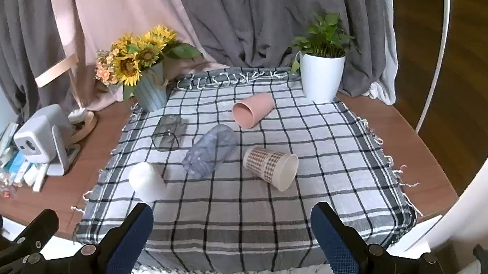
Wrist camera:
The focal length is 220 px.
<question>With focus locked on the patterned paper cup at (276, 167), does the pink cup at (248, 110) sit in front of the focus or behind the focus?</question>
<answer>behind the focus</answer>
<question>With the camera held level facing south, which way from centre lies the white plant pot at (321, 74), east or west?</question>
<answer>west</answer>
